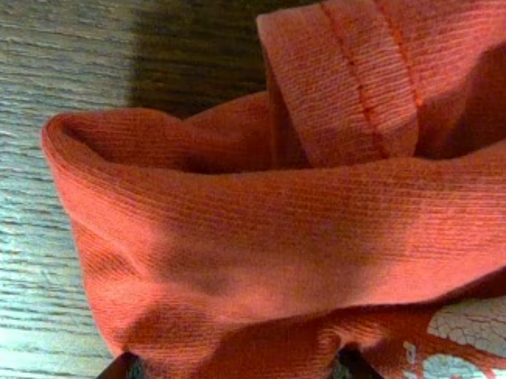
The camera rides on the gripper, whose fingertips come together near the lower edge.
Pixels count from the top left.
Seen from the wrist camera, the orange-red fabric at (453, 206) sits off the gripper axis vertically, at 0.040 metres up.
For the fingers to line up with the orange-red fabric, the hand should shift 0.030 metres right.
